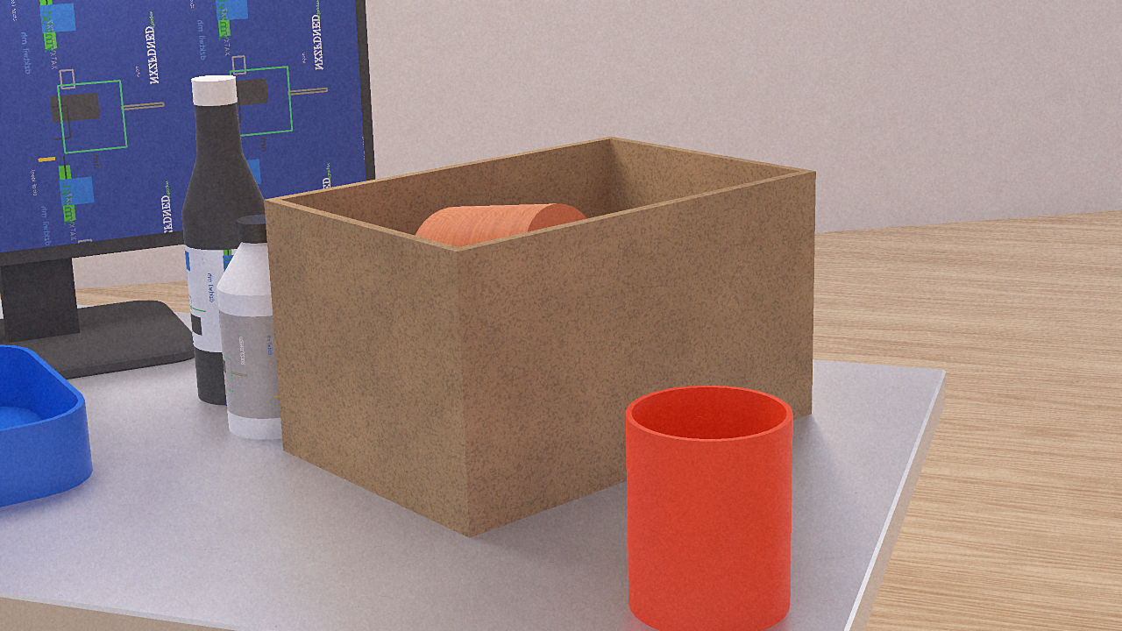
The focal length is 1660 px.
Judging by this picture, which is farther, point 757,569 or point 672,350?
point 672,350

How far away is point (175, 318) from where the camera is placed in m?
1.383

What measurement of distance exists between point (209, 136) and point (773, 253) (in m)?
0.399

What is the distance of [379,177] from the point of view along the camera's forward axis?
401.2 centimetres

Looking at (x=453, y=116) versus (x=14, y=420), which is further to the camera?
(x=453, y=116)

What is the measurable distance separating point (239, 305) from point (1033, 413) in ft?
6.960

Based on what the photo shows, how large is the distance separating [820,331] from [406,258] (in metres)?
2.573

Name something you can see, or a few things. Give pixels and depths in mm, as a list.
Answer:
- mug (709, 508): 813 mm

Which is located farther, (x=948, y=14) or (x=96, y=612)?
(x=948, y=14)

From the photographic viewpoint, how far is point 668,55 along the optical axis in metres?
4.078

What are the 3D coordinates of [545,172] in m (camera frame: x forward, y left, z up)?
(1.201, 0.011, 0.103)

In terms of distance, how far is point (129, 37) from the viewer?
129.9cm

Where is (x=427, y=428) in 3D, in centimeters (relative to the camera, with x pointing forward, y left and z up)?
(97.0, 7.8, -6.6)

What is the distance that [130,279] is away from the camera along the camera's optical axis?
3.954 meters

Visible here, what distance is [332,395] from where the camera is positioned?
104.3cm

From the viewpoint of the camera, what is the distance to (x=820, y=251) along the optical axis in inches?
161.07

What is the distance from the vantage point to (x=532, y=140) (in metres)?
4.065

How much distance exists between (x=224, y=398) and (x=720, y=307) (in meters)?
0.373
